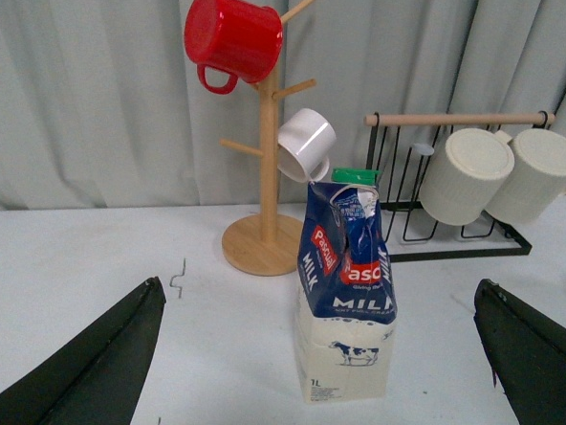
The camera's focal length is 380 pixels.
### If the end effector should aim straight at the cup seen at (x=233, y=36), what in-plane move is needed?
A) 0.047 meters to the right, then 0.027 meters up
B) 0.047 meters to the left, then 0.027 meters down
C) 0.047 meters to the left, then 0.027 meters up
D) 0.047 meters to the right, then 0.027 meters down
C

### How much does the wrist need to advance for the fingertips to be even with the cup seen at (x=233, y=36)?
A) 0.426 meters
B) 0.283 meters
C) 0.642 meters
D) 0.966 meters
B

